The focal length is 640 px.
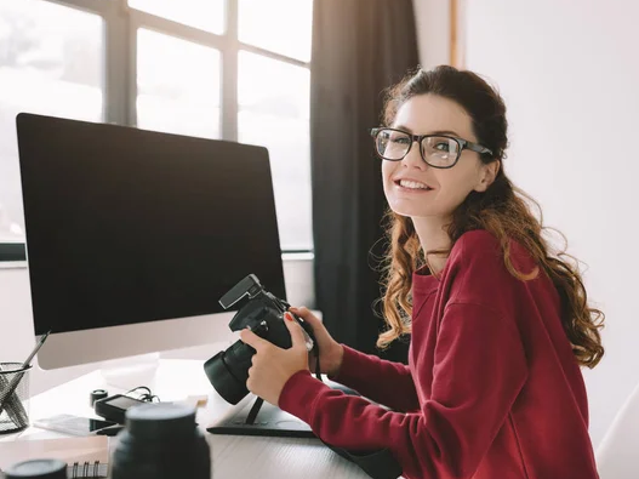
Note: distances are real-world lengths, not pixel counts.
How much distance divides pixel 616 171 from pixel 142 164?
4.93 feet

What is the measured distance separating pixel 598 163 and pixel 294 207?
1.40 meters

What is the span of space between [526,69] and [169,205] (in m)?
1.60

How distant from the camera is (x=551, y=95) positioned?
2.17m

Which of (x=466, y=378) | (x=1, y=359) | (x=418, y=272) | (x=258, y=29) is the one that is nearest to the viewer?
(x=466, y=378)

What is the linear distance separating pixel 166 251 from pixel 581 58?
1.59m

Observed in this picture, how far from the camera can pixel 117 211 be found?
41.3 inches

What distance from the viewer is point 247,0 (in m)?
2.71

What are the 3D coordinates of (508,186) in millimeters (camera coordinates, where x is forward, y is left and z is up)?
(1187, -354, 100)

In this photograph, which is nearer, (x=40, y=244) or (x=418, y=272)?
(x=40, y=244)

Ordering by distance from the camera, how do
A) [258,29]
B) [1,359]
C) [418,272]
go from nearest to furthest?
[418,272]
[1,359]
[258,29]

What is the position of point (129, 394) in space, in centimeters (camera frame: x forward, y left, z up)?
(112, 34, -27)

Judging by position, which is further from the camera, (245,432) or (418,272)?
(418,272)

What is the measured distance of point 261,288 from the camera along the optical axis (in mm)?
985

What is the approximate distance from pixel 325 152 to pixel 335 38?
0.47 meters

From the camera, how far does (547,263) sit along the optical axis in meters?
1.04

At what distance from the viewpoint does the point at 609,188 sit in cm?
199

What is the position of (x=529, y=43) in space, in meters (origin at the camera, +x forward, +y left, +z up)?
(2.25, -0.74, 0.70)

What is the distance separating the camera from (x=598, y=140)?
6.63ft

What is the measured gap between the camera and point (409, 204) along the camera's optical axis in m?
1.11

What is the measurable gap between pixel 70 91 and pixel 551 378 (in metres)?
1.77

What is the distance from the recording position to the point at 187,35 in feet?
7.92
